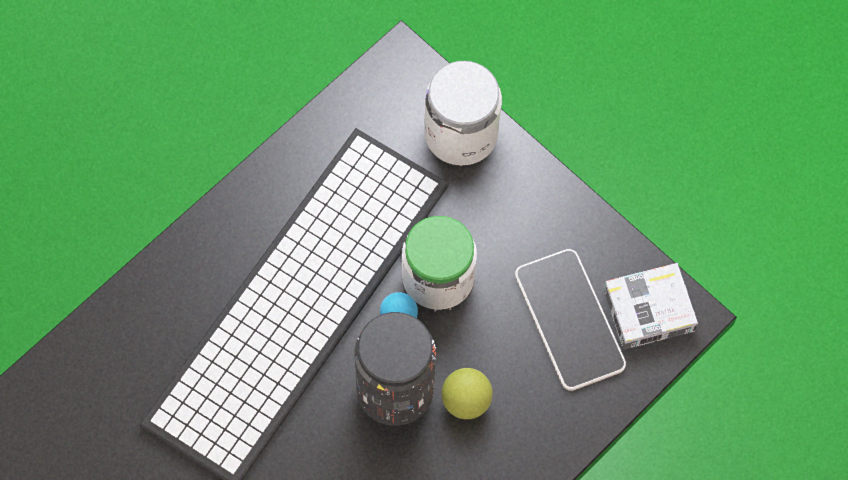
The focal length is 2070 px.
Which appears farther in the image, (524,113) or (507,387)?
(524,113)

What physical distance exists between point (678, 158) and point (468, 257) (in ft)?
3.56

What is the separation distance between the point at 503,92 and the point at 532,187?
92.9cm

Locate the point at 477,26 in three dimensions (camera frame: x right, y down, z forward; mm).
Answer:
(87, -348, 3380)

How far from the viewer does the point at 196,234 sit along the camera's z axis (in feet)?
7.86

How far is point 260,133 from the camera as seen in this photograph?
330.3cm

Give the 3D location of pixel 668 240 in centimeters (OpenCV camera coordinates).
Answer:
(38.3, 0.1, 324.2)

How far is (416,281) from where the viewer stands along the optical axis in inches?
90.27

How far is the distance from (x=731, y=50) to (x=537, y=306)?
1143mm

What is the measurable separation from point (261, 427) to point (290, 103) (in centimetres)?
111.7

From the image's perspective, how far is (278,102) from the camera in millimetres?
3324

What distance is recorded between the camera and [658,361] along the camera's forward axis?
234.5 cm

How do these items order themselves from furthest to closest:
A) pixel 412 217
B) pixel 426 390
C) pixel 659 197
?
pixel 659 197
pixel 412 217
pixel 426 390

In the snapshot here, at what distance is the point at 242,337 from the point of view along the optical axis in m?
2.33

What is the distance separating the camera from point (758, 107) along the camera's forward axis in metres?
3.33

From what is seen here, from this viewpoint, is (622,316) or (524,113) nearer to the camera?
(622,316)

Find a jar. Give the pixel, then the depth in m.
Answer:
(439, 263), 2.278 m

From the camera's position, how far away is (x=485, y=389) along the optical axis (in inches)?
89.69
